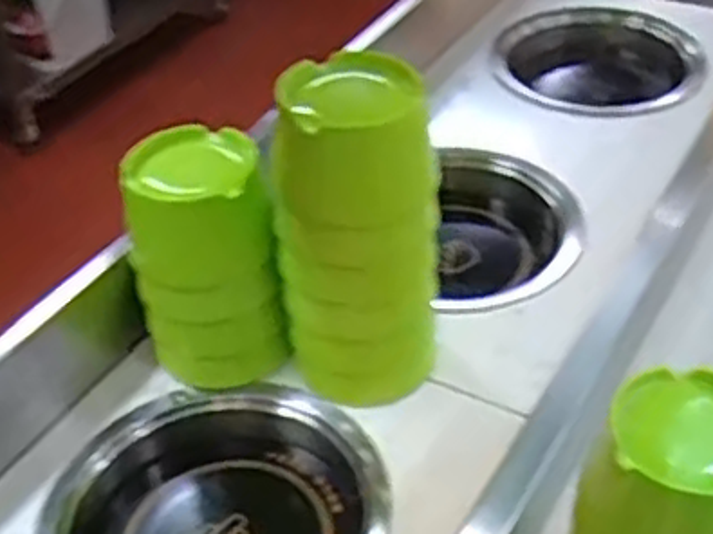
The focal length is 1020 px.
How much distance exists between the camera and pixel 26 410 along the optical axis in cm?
105.0

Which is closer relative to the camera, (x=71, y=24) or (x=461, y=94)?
(x=461, y=94)

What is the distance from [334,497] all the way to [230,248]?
0.642ft

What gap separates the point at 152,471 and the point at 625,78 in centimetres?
73.5

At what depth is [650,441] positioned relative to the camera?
0.56 m

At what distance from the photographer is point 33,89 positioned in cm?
234.9

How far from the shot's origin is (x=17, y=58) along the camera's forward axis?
2.31 metres

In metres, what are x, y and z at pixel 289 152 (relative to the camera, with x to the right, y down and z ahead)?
(-0.041, -0.071, 0.632)

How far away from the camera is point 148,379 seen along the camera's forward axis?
780 mm

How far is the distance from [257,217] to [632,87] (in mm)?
641

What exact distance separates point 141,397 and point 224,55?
1.56 metres

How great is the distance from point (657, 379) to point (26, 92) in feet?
6.84

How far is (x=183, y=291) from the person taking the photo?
71.9cm

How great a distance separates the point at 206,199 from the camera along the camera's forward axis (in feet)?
2.24

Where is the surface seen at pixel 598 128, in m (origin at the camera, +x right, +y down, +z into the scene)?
(0.260, -0.149, 1.084)

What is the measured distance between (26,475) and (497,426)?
1.144ft

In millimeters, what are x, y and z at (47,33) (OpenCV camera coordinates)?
(-689, -523, 2300)

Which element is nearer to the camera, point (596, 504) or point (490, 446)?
point (596, 504)

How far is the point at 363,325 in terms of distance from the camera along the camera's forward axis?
2.287 ft

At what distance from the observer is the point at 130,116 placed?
2119 millimetres

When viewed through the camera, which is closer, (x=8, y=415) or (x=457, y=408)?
(x=457, y=408)

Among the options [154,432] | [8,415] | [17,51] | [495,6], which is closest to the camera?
[154,432]

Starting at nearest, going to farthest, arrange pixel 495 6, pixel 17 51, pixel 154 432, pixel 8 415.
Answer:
pixel 154 432
pixel 8 415
pixel 495 6
pixel 17 51
